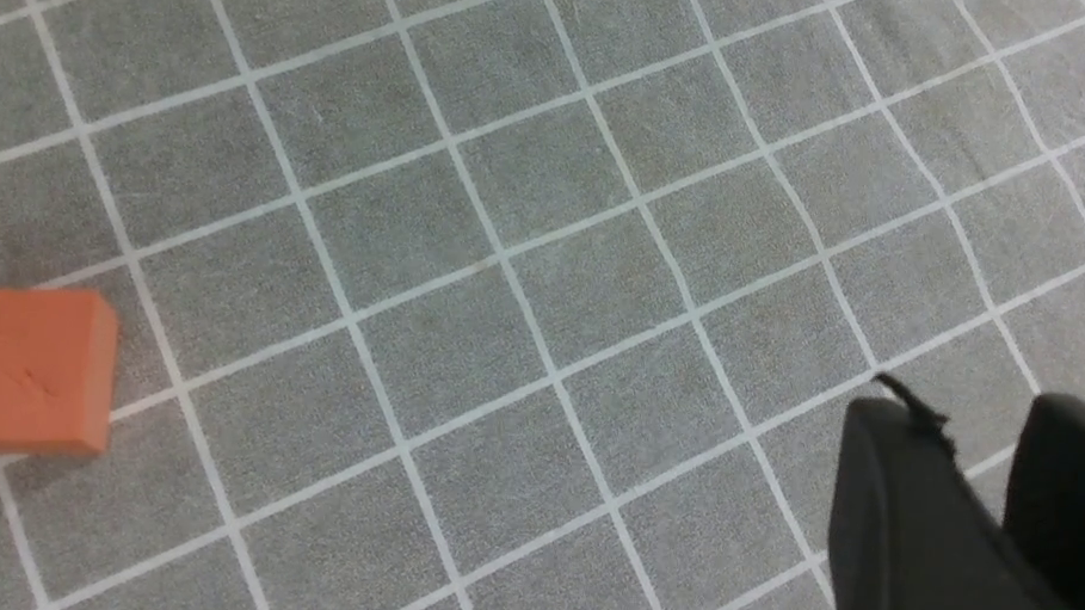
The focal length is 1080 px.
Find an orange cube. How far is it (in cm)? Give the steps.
Pixel: (19, 370)
Edge pixels: (18, 453), (23, 289)
Size in the image = √((23 − 18)² + (453 − 289)²) = 164 px
Real size ≈ 3.8 cm
Distance = focal length × real size ÷ size in the image = 1080 × 3.8 ÷ 164 = 25.0 cm
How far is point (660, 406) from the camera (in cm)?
32.1
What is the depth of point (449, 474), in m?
0.30
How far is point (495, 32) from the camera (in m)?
0.34
